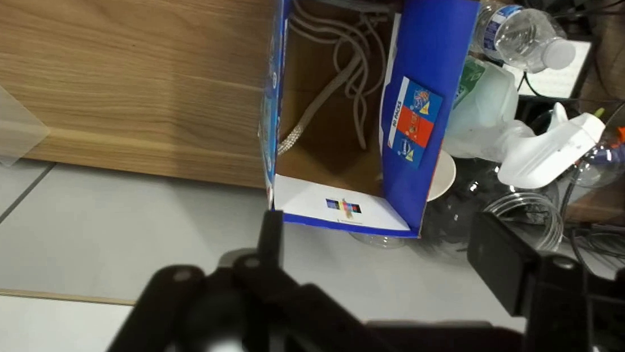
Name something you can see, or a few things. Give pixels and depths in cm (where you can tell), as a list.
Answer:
- spray bottle [537,154]: 40.2 cm
- white ropes [322,97]

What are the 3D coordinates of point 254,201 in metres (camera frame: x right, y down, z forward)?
(-0.093, 0.040, 0.660)

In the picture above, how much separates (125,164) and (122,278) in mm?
204

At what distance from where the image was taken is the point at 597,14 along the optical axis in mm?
558

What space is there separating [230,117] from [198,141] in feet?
0.197

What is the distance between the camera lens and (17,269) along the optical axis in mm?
449

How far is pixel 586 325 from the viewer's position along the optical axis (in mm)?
89

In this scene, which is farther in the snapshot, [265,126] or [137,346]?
[265,126]

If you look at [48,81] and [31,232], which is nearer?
[31,232]

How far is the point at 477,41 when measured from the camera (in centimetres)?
50.6

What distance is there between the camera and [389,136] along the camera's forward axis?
449mm

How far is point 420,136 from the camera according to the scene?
1.347 ft

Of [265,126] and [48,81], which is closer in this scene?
[265,126]

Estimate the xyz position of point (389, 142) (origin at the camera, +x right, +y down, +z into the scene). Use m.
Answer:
(0.083, -0.036, 0.452)

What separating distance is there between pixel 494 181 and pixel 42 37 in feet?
2.027

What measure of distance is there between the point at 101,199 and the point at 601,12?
724 mm

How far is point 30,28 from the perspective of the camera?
51.1 cm

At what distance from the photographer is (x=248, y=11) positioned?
0.535 m
